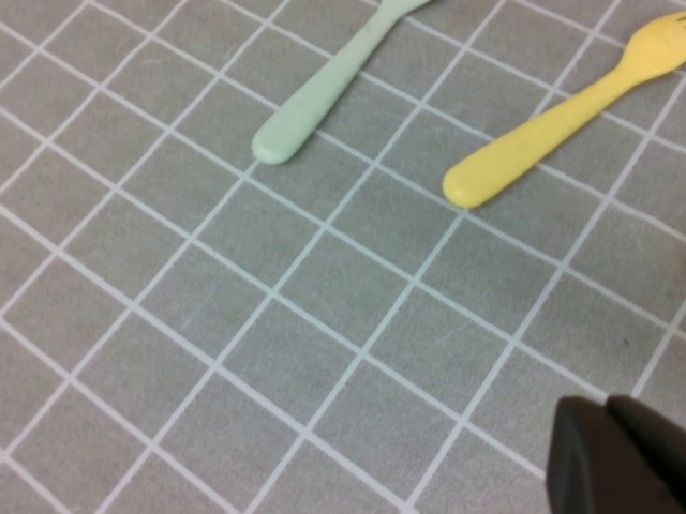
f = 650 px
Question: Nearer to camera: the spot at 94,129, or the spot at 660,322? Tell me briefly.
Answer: Looks like the spot at 660,322.

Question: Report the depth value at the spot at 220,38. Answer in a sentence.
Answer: The spot at 220,38 sits about 33.1 cm away.

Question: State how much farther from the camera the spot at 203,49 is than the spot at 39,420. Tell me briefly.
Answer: Roughly 6.5 cm.

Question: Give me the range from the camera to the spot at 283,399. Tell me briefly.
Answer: Roughly 25.8 cm.

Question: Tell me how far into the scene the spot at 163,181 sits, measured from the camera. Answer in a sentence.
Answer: The spot at 163,181 sits about 30.2 cm away.

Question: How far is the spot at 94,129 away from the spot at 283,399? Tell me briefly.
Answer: Around 16.5 cm.

